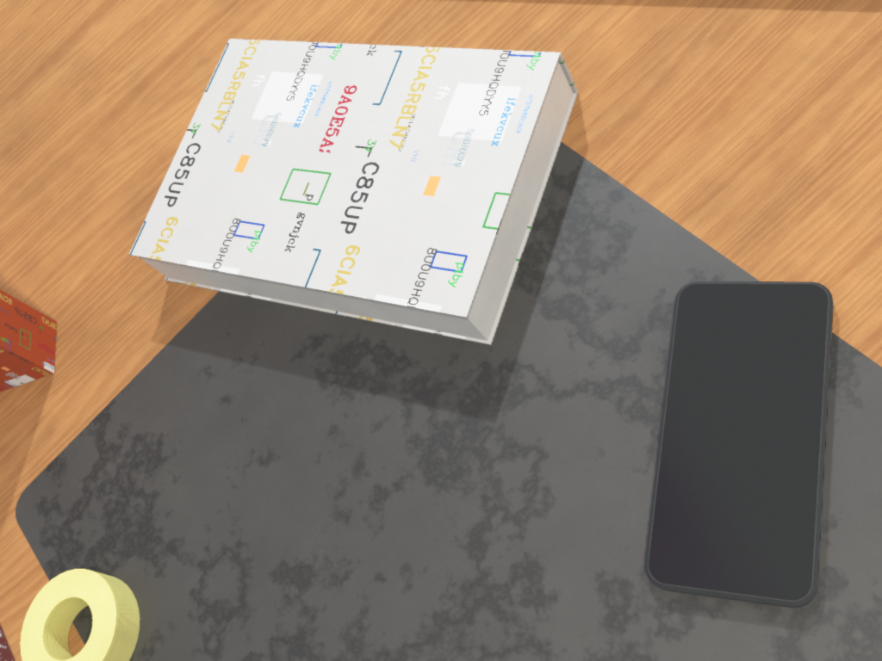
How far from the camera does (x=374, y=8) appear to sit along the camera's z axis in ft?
2.103

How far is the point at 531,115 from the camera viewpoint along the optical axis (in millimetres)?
512

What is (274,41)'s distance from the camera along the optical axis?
610 millimetres

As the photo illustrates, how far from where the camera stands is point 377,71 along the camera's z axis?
56.7cm

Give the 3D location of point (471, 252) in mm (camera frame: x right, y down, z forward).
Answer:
(15, -39, 493)

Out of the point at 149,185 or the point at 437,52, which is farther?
the point at 149,185

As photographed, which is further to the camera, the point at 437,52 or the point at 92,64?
the point at 92,64

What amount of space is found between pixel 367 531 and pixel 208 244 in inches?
7.44

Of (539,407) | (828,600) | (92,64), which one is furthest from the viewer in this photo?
(92,64)

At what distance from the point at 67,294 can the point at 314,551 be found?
0.870 feet

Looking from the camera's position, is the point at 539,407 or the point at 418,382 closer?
the point at 539,407

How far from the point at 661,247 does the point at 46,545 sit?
0.380m

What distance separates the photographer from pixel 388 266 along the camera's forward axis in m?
0.509

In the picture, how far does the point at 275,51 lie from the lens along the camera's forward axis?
0.607 metres

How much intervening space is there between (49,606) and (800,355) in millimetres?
399

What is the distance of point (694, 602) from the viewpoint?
42.2 cm

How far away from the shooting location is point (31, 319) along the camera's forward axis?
0.615 m

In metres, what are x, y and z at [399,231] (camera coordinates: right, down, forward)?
(-0.022, -0.051, 0.515)

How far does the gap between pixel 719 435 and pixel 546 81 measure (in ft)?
0.670

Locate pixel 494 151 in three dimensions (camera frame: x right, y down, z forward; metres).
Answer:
(0.028, -0.092, 0.512)

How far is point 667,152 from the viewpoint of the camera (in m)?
0.515

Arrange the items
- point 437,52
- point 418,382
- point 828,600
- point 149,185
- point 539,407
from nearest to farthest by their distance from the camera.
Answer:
point 828,600 → point 539,407 → point 418,382 → point 437,52 → point 149,185

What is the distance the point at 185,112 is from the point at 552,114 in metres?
0.272
